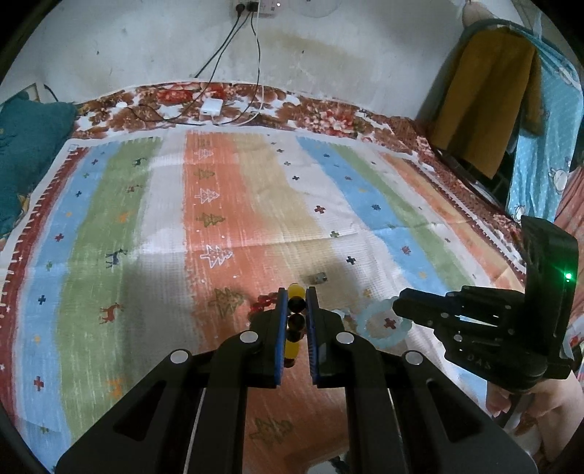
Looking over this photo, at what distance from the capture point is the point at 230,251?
290mm

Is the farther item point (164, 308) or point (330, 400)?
point (164, 308)

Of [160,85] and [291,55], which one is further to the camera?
[291,55]

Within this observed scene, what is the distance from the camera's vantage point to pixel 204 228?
30.4cm

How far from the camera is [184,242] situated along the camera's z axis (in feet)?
0.904

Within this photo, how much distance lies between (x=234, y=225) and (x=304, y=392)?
243mm

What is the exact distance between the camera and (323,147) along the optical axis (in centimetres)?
64.3

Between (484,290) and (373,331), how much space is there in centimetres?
14.7

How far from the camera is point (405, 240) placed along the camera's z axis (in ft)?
1.366

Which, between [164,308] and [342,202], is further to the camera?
[342,202]

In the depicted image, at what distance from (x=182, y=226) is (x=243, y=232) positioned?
91 millimetres

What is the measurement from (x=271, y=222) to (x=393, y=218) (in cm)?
27.7

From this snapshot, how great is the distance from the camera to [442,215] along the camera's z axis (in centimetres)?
57.4

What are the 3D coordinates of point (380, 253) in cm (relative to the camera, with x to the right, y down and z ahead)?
(14.5, 2.1, 36.5)

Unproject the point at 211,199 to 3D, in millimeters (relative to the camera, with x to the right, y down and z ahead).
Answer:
(-140, -68, 350)

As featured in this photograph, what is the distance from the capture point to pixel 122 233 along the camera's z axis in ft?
0.824

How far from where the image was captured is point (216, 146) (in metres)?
0.472

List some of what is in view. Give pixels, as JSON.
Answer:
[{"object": "pale blue bracelet", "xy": [379, 322]}]
